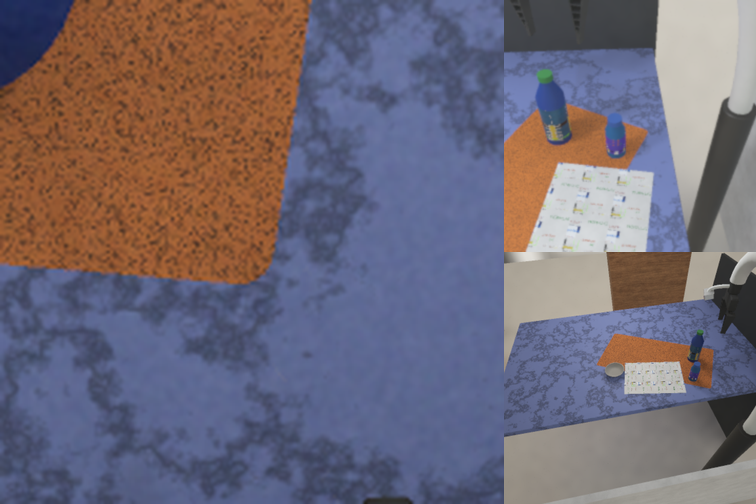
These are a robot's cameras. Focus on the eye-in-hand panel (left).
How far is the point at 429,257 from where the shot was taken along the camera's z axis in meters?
0.371

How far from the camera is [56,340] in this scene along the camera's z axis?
357 millimetres

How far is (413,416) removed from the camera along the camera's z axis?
38.9 centimetres

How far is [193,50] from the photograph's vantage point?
13.21 inches
